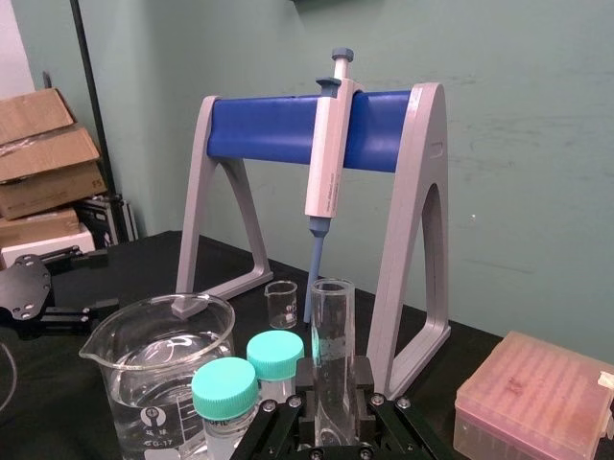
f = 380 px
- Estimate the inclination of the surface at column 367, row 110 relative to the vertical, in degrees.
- ~13 degrees
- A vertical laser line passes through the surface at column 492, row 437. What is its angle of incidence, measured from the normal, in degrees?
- ~86 degrees
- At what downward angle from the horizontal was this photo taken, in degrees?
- ~17 degrees
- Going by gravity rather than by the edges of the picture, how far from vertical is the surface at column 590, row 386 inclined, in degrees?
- ~83 degrees
